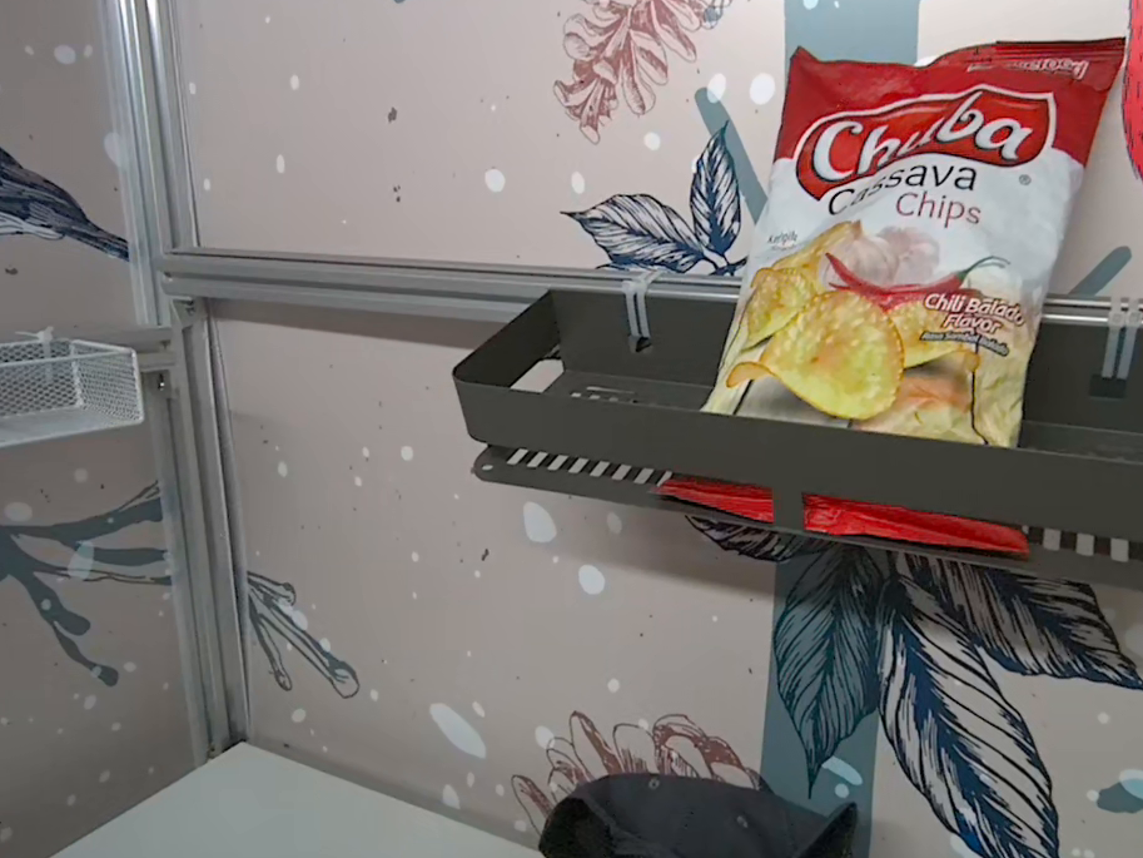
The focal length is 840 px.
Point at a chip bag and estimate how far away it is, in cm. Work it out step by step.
Pixel: (927, 163)
Edges: (769, 189), (1057, 260)
Apparent span = √((1057 - 769)² + (260 - 189)²) = 297 px
Actual span ≈ 16.1 cm
Distance from the camera = focal length · actual span / apparent span = 840 · 16.1 / 297 = 45.5 cm
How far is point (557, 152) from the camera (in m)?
0.606
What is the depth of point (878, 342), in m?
0.405
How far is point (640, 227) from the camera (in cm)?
59.6
